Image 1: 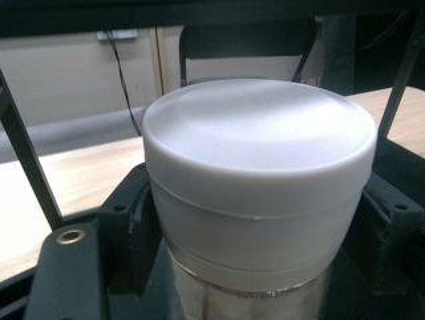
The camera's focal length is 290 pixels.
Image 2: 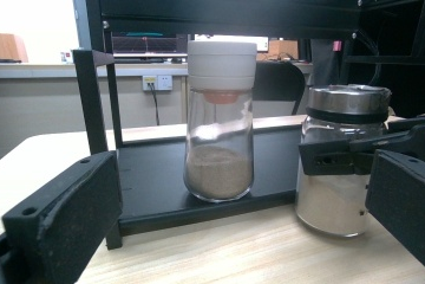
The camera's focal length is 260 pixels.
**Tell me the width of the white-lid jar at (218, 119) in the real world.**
6 cm

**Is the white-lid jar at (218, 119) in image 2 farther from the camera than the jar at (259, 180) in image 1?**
Yes

